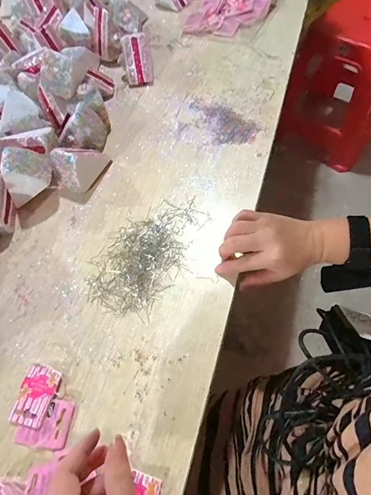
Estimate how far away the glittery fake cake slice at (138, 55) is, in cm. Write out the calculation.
Edge pixels: (133, 33), (142, 86)
True span ≈ 10.7 cm
Span in the image = √((142 − 133)² + (86 − 33)²) = 54 px
Focal length ≈ 310 px
Distance = focal length × true span / span in the image = 310 × 10.7 / 54 = 61.4 cm
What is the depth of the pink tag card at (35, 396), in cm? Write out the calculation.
Edge pixels: (49, 366), (20, 426)
True span ≈ 7.6 cm
Span in the image = √((49 − 20)² + (426 − 366)²) = 67 px
Distance = focal length × true span / span in the image = 310 × 7.6 / 67 = 35.2 cm
